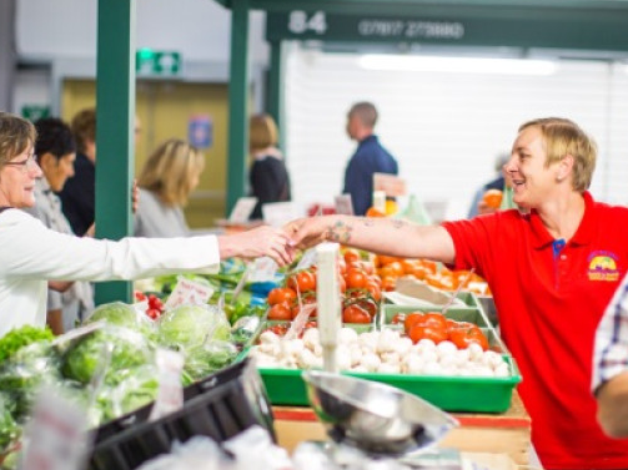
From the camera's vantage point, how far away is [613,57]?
12.9 m

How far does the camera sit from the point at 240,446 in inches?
78.0

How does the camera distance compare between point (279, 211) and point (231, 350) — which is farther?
point (279, 211)

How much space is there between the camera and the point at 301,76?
569 inches

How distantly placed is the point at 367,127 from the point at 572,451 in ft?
21.1

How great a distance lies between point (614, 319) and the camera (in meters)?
2.35

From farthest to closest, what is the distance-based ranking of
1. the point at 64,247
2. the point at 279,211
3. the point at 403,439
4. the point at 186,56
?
the point at 186,56 > the point at 279,211 > the point at 64,247 > the point at 403,439

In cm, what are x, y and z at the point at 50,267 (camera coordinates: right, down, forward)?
(-79, 10, 314)

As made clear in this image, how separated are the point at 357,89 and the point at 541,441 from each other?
11.2 m

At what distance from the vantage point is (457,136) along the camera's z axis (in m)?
14.8

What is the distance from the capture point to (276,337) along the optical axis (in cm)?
362

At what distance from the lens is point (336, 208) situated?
25.5 ft

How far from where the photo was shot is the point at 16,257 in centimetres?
312

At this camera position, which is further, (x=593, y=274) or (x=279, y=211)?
(x=279, y=211)

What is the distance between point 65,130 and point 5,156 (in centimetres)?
291

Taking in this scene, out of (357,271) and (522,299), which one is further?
(357,271)

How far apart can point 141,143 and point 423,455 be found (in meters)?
11.9

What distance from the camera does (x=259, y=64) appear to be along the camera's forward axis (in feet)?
44.2

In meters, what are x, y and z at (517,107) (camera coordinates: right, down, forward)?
(2.81, -1.76, 14.72)

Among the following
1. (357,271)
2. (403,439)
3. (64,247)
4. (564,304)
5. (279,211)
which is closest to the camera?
(403,439)

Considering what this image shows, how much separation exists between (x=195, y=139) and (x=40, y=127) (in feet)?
25.1

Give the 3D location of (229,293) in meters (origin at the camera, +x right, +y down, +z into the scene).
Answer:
(-0.42, 0.29, 5.21)

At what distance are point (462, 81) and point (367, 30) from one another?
580cm
